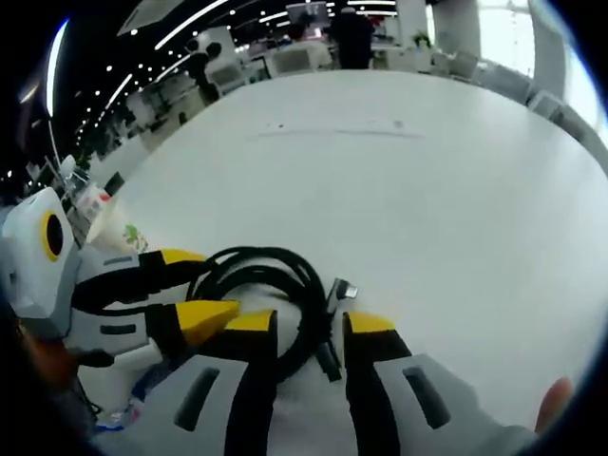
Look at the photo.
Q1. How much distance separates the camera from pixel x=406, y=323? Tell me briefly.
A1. Roughly 10.8 centimeters.

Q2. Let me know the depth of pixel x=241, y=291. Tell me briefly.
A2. Depth: 14.8 centimeters.

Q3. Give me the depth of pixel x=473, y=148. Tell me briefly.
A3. 20.1 centimeters from the camera.

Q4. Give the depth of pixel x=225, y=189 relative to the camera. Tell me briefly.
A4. About 23.7 centimeters.

